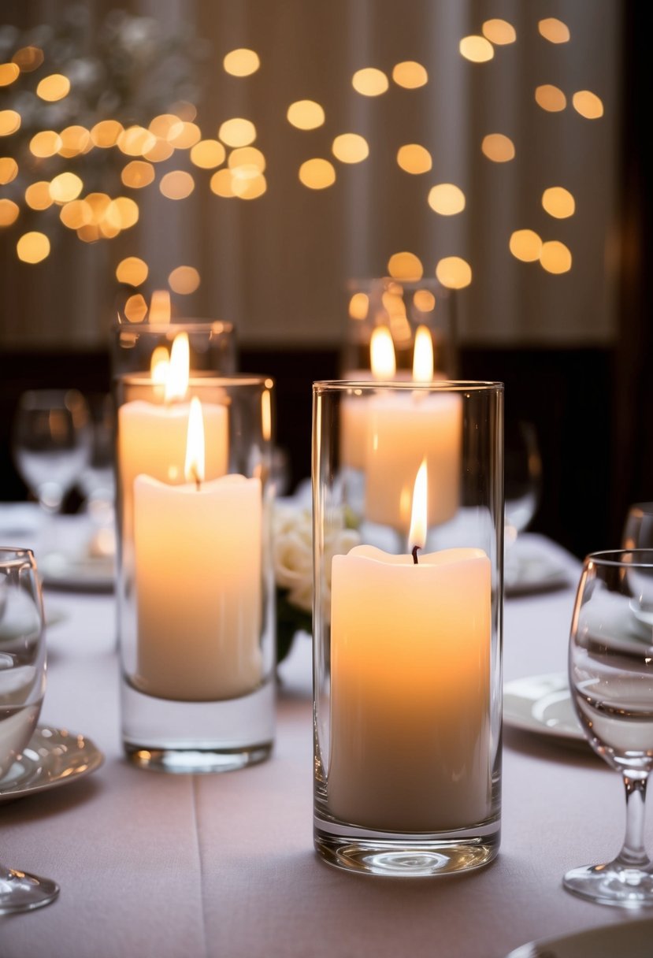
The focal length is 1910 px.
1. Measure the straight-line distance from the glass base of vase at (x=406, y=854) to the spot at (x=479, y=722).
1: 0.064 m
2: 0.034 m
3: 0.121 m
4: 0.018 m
1
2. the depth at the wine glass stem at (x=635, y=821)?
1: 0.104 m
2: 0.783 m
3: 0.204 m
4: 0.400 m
2
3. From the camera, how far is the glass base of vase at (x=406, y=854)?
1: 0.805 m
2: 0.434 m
1
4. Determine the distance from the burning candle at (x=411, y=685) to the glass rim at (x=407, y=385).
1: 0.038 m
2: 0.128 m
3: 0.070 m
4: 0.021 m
2
